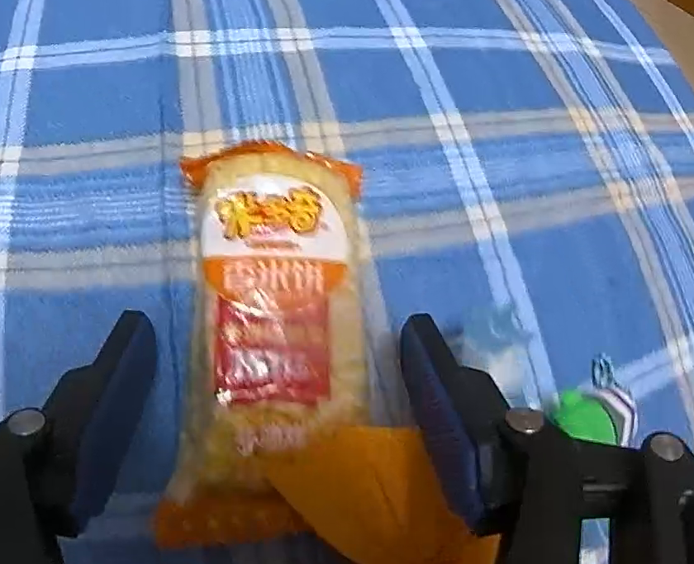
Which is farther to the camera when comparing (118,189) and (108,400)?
(118,189)

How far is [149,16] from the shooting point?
16.1 cm

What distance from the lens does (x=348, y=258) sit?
0.402ft

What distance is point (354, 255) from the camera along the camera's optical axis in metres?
0.125

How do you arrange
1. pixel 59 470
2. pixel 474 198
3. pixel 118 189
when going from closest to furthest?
pixel 59 470, pixel 118 189, pixel 474 198

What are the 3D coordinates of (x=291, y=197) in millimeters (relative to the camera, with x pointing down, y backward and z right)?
(-20, -121, -13)

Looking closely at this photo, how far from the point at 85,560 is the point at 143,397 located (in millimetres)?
46

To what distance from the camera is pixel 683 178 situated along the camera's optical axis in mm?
195

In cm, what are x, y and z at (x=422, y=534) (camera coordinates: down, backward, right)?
(5.3, -9.5, 1.7)

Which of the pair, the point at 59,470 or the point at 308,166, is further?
the point at 308,166

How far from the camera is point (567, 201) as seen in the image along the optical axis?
0.558 feet

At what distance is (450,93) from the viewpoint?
17.7cm

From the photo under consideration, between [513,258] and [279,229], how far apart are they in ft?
0.258

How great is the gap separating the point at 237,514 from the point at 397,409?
0.048 meters

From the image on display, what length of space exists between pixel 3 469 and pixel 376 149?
13.6 centimetres

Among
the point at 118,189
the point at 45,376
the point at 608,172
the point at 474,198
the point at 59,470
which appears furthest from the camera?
the point at 608,172

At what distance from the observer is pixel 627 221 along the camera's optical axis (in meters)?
0.174

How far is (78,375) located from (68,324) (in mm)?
37

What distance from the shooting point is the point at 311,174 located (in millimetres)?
127

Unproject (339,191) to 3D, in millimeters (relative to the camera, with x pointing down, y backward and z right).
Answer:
(-23, -130, -2)

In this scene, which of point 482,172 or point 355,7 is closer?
point 482,172

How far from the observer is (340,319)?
0.114 meters

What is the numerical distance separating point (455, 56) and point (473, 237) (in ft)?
0.269
